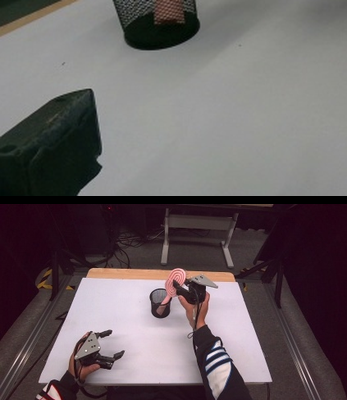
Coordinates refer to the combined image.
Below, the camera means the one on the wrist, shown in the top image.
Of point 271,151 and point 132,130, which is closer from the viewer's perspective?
point 271,151

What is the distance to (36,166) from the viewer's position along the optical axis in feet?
0.231

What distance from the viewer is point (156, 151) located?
18.7cm

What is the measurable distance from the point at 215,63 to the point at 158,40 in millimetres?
70

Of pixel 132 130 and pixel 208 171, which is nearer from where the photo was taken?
pixel 208 171

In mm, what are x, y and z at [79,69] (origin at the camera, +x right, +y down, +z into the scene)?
(-89, -27, 291)

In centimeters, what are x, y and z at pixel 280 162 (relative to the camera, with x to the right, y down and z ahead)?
(6.2, 3.8, 16.0)

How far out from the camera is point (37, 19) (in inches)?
16.75

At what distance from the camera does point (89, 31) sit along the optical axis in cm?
36.1

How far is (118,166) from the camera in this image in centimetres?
18.4

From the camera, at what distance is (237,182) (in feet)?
0.513

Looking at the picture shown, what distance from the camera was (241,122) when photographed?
193 mm

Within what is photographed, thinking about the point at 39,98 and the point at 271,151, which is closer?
the point at 271,151

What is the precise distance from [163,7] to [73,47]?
11.5cm

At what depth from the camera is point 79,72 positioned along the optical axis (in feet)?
0.941

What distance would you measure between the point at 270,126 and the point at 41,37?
1.003 ft

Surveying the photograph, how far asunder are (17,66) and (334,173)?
12.34 inches
